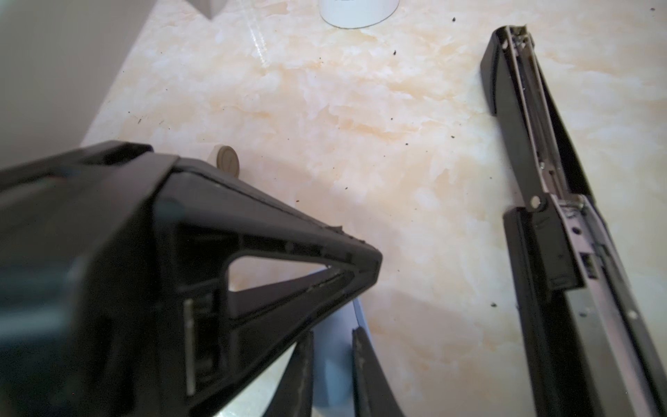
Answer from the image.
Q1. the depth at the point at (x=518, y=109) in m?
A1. 0.146

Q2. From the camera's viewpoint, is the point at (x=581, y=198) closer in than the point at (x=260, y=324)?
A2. No

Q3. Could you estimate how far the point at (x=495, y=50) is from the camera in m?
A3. 0.174

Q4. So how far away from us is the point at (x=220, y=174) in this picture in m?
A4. 0.071

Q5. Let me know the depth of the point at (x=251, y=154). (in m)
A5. 0.194

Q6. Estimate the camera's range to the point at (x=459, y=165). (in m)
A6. 0.163

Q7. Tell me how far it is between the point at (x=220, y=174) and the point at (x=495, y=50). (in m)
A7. 0.213

